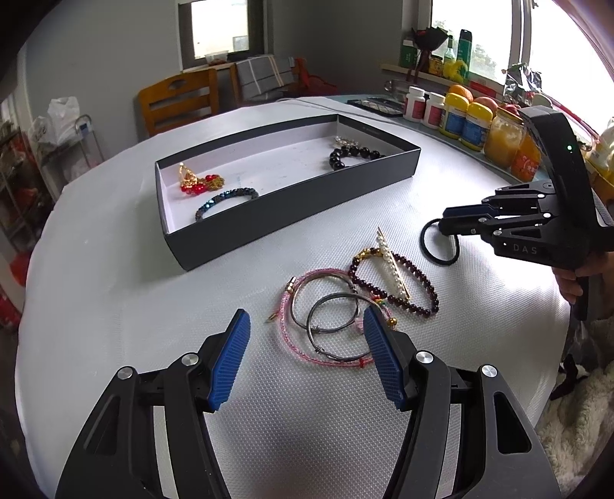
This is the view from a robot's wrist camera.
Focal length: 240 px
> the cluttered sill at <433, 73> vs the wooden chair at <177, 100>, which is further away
Looks like the wooden chair.
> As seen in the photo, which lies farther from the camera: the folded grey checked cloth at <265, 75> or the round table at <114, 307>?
I think the folded grey checked cloth.
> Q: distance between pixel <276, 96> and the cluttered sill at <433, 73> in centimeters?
It comes to 79.1 centimetres.
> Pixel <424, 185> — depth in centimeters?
I'd say 26.6 centimetres.
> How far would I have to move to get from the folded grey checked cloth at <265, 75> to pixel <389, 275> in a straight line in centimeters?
Around 123.3 centimetres, point to point.
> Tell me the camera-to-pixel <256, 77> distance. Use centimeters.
The depth is 93.0 centimetres.
